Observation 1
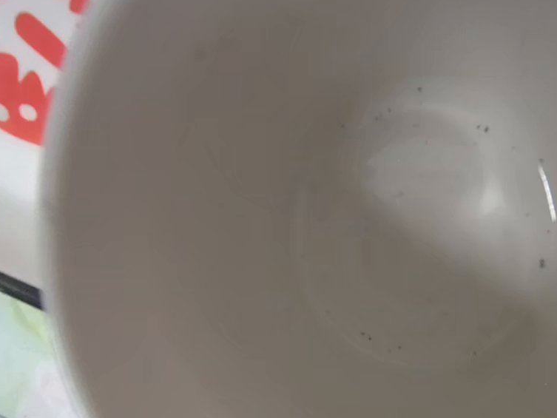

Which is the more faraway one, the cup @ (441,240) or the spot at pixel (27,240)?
the spot at pixel (27,240)
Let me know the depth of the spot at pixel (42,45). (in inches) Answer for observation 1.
6.5 inches
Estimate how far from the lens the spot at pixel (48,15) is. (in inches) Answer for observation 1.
6.5 inches
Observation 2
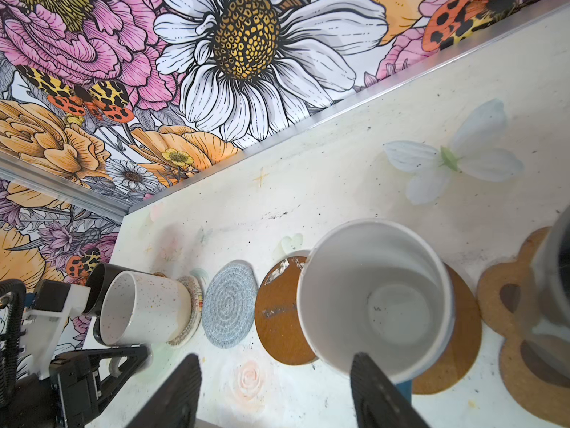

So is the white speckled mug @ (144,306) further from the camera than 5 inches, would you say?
yes
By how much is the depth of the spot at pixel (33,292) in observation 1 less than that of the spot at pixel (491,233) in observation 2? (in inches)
1.5 inches
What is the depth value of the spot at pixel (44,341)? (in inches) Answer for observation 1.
7.0 inches
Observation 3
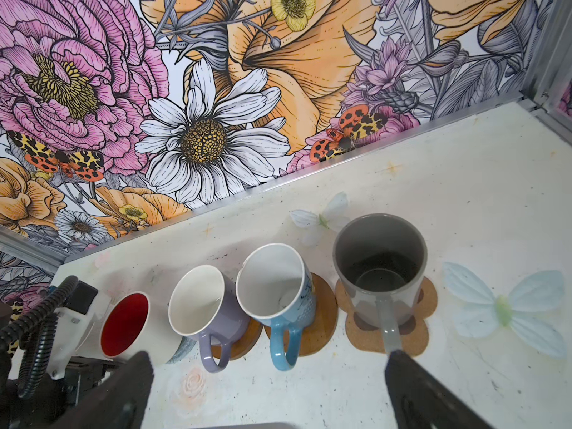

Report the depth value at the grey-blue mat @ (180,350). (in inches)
14.6 inches
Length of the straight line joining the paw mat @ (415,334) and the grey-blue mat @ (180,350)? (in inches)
13.5 inches
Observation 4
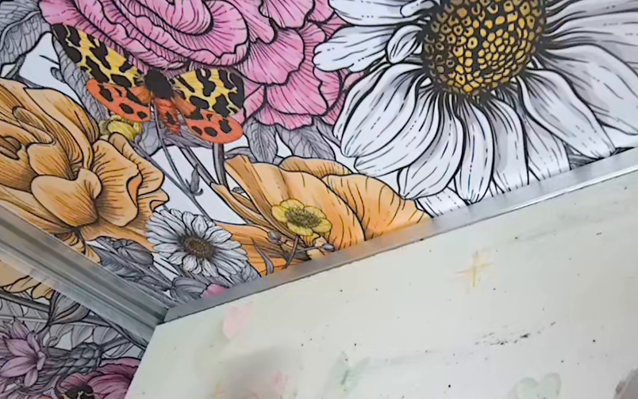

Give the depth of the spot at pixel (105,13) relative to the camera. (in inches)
20.3 inches
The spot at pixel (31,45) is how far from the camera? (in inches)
22.3 inches
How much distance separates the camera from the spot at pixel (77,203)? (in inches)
28.8 inches
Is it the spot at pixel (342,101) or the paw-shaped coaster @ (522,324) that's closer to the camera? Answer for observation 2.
the paw-shaped coaster @ (522,324)
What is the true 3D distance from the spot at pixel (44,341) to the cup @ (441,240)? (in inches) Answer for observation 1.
5.3 inches
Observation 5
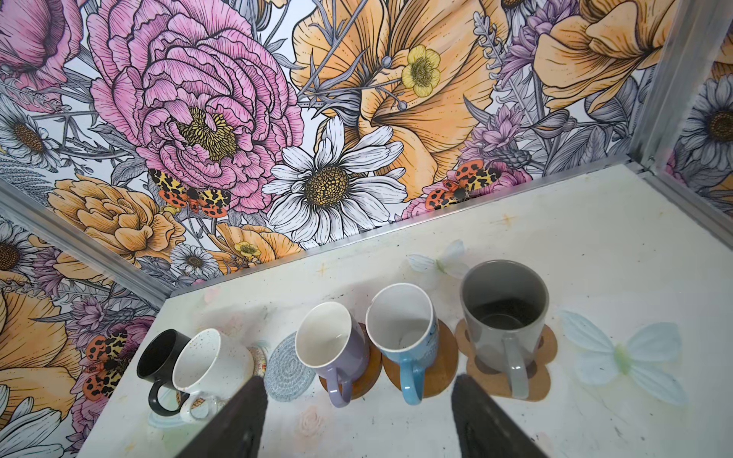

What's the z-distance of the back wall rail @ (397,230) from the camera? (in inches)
21.9 inches
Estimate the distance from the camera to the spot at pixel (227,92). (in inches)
16.5 inches
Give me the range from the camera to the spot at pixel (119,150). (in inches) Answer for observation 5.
19.2 inches
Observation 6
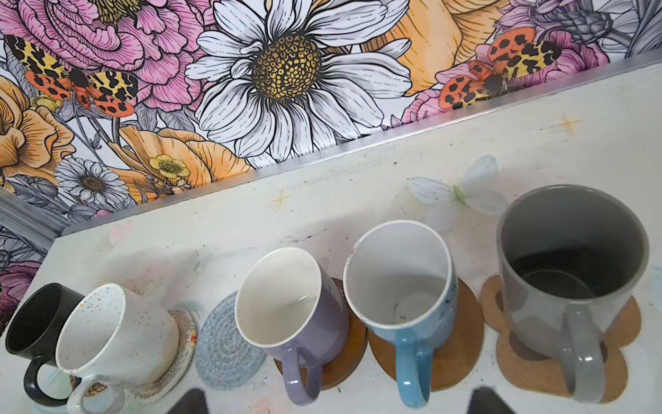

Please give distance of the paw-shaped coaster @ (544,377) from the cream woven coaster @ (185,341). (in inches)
15.4 inches
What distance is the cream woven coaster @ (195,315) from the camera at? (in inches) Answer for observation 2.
14.2 inches
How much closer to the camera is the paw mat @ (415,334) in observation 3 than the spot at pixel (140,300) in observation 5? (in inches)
18.5 inches
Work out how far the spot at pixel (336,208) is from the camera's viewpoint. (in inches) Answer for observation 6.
18.7 inches
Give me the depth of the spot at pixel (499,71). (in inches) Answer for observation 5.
15.4 inches
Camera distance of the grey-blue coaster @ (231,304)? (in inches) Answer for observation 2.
13.0 inches
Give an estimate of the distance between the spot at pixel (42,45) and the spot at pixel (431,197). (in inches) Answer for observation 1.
4.6 inches
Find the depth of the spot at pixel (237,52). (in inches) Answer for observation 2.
13.0 inches
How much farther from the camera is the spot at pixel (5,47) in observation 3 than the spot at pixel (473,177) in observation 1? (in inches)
8.1 inches
